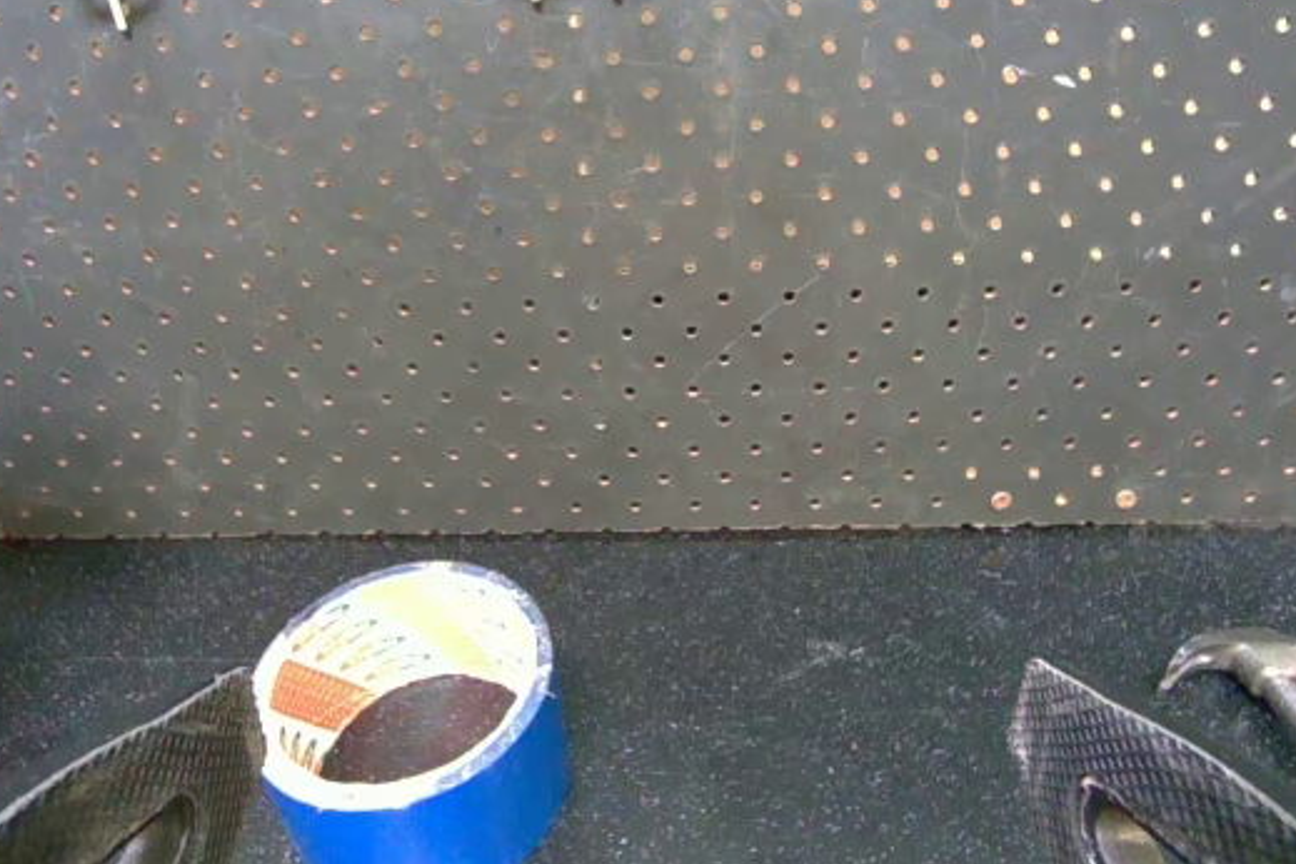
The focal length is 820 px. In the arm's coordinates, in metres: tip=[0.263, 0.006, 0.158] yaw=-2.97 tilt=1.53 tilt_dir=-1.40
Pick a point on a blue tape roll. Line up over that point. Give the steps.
Blue tape roll: at (418, 710)
Spot straight below the gripper: below the image
Gap right in the image ≈ -0.087 m
Gap up in the image ≈ 0.125 m
Image right, in the arm's axes = (cos(yaw), sin(yaw)) = (cos(-2.97), sin(-2.97)) = (-0.985, -0.171)
Image up, in the arm's axes = (-sin(yaw), cos(yaw)) = (0.171, -0.985)
Move = gap right × image right + gap up × image up = -0.087 × (-0.985, -0.171) + 0.125 × (0.171, -0.985) = (0.107, -0.108) m
New position = tip + move = (0.263, 0.006) + (0.107, -0.108) = (0.370, -0.102) m
Distance to move = √(0.107² + (-0.108)²) = 0.152 m
Lined up to begin with (within 0.02 m)? 0.152 ≥ 0.02, so no
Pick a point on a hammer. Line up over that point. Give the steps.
Hammer: at (1274, 677)
Spot straight below the gripper: below the image
Gap right in the image ≈ 0.196 m
Gap up in the image ≈ 0.116 m
Image right, in the arm's axes = (cos(yaw), sin(yaw)) = (cos(-2.97), sin(-2.97)) = (-0.985, -0.171)
Image up, in the arm's axes = (-sin(yaw), cos(yaw)) = (0.171, -0.985)
Move = gap right × image right + gap up × image up = 0.196 × (-0.985, -0.171) + 0.116 × (0.171, -0.985) = (-0.173, -0.148) m
New position = tip + move = (0.263, 0.006) + (-0.173, -0.148) = (0.090, -0.142) m
Distance to move = √((-0.173)² + (-0.148)²) = 0.228 m
Lined up to begin with (within 0.02 m)? 0.228 ≥ 0.02, so no
